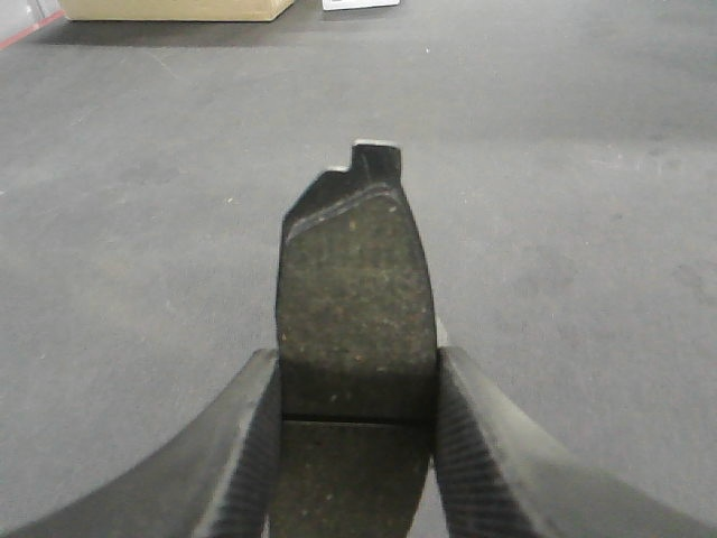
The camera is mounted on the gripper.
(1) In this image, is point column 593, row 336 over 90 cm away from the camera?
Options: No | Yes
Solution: No
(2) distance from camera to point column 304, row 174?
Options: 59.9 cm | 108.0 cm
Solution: 59.9 cm
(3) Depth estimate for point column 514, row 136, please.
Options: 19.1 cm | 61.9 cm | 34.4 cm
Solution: 61.9 cm
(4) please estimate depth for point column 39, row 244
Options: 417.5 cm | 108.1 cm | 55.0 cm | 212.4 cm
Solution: 55.0 cm
